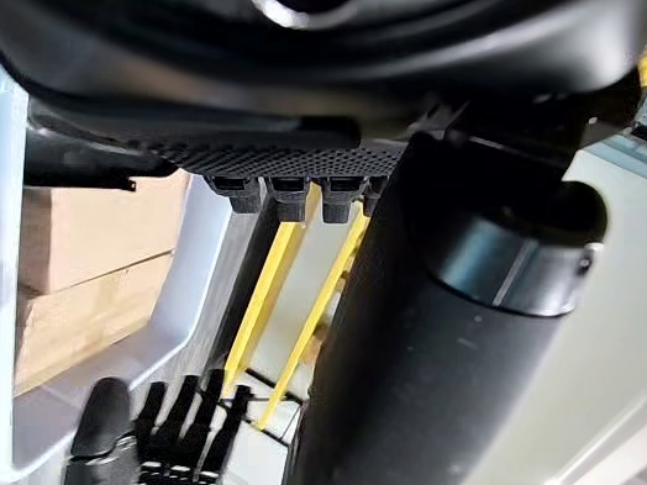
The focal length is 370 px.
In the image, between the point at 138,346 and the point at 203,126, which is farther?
the point at 138,346

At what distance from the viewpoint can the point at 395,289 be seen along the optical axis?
6.0cm

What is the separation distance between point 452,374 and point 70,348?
673mm

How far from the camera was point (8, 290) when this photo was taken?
1.115 ft

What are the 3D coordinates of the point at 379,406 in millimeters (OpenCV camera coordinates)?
(10, 29, 67)

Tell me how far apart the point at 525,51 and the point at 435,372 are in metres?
0.047

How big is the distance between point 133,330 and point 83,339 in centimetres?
12.6

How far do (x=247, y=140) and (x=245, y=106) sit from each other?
11 millimetres

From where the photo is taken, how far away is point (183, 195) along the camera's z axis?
2.144ft

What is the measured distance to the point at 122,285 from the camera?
0.623 m

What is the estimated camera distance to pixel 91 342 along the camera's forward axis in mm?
619

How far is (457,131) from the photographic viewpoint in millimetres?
57

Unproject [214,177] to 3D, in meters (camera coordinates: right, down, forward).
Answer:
(-0.034, -0.020, 0.118)

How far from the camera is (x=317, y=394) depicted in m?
0.081

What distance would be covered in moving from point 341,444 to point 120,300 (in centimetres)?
66.1

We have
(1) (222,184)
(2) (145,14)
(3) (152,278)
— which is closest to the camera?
(2) (145,14)

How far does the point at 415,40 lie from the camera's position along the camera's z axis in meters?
0.046

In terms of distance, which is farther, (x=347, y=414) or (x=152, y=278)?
(x=152, y=278)

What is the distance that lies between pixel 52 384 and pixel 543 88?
70.5 centimetres

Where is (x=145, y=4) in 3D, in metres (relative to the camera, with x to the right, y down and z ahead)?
(-0.021, -0.028, 0.044)

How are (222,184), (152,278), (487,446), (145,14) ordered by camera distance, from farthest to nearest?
(152,278) → (222,184) → (487,446) → (145,14)

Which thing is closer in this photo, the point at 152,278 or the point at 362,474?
the point at 362,474

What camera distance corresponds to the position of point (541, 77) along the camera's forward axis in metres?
0.050
